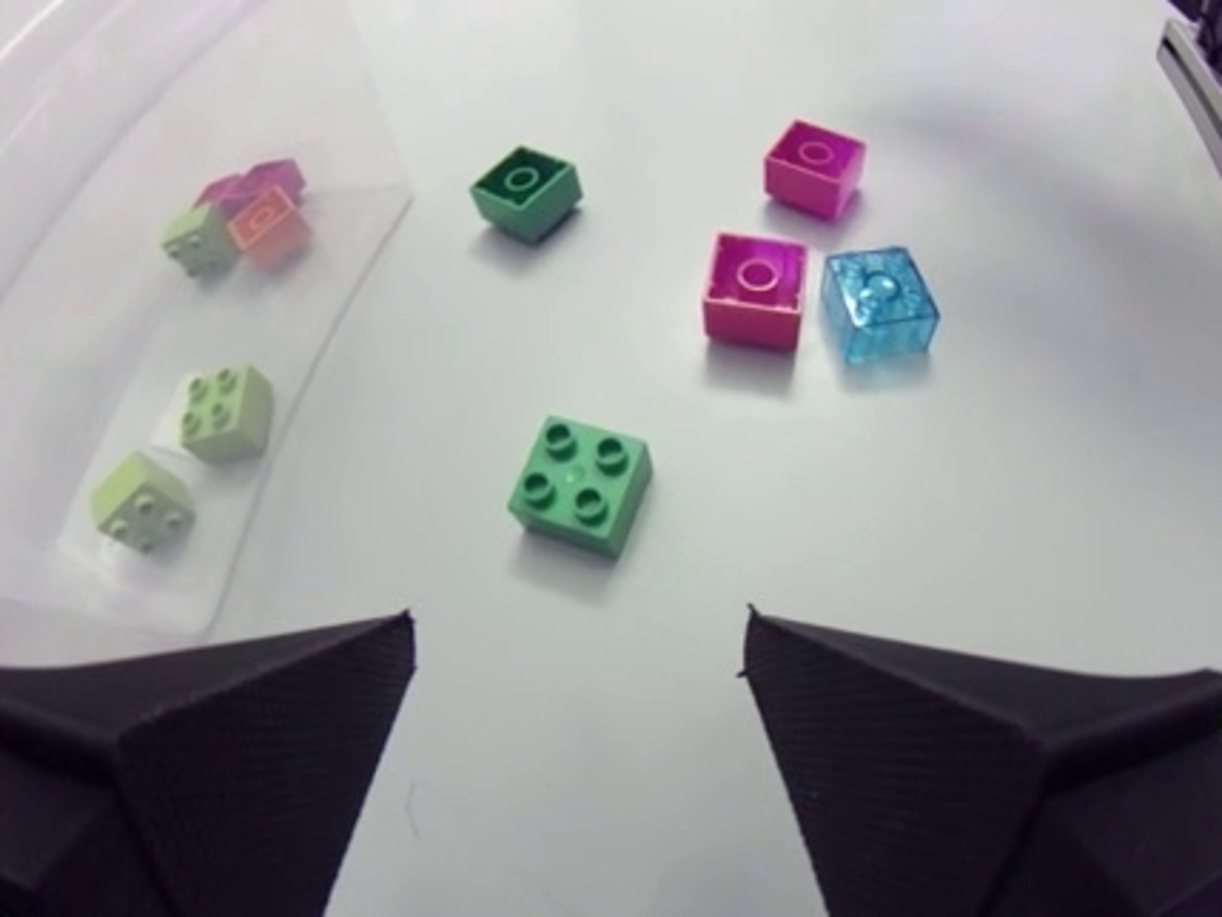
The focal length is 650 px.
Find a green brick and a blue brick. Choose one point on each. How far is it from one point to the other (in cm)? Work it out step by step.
Green brick: at (588, 471), depth ~ 18.3 cm
Blue brick: at (873, 291), depth ~ 19.0 cm
Difference in the image plane ~ 11.0 cm
Depth difference = 19.0 - 18.3 = 0.7 cm
Total distance = sqrt(difference in the image plane**2 + depth difference**2) = sqrt(11.0**2 + 0.7**2) = 11.0 cm
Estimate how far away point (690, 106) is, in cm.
27.4
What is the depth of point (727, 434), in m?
0.20
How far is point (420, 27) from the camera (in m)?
0.38
